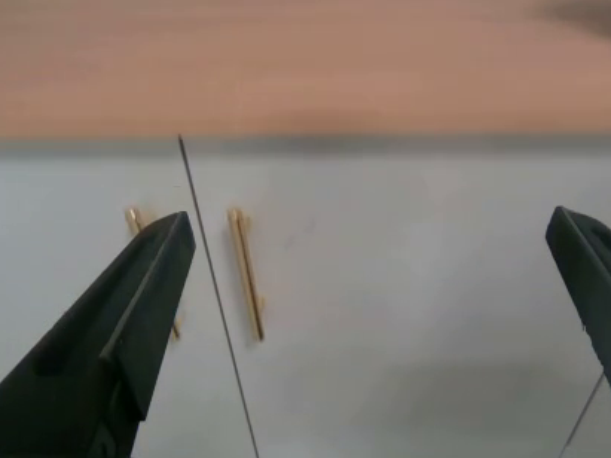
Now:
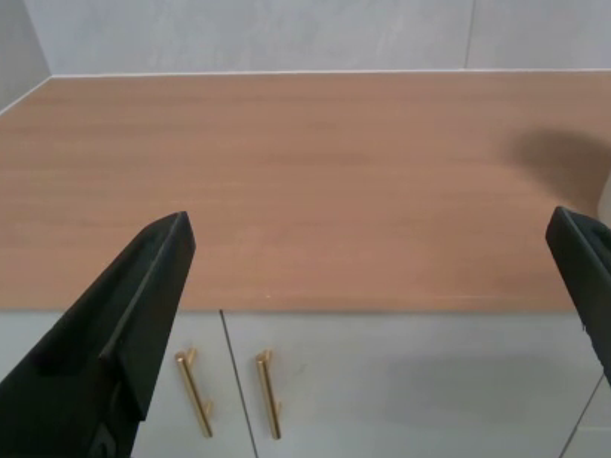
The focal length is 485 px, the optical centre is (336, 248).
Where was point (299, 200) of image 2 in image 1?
[286, 45]
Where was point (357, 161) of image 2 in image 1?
[357, 20]
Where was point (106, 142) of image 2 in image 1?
[65, 18]
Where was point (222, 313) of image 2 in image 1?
[181, 141]
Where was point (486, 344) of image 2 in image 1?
[526, 193]
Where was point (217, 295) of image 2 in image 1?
[173, 111]
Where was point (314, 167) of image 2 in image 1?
[306, 25]
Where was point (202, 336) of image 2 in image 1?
[161, 189]
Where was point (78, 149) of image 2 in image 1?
[30, 24]
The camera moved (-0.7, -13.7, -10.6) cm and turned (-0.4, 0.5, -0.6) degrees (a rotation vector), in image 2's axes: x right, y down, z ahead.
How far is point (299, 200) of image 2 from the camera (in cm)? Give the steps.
In image 1: (286, 45)
Lens distortion: small
Without the rotation = (286, 45) rotated by (0.4, -0.5, 0.6) degrees = (284, 40)
Parallax in y = 40 − 200 = -160 px
Pixels from centre = 40 − 248 = -208 px
Depth = (focal length × move down − pixels from centre × move ahead) / parallax = (485 × (-13.7) − (-208) × (-10.6)) / (-160) = (-6644.5 − 2204.8) / (-160) = -8849.3 / (-160) = 55.3 cm
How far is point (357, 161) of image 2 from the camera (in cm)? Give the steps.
In image 1: (357, 20)
Lens distortion: small
Without the rotation = (357, 20) rotated by (0.4, -0.5, 0.6) degrees = (355, 16)
Parallax in y = 16 − 161 = -145 px
Pixels from centre = 16 − 248 = -232 px
Depth = (focal length × move down − pixels from centre × move ahead) / parallax = (485 × (-13.7) − (-232) × (-10.6)) / (-145) = (-6644.5 − 2459.2) / (-145) = -9103.7 / (-145) = 62.8 cm
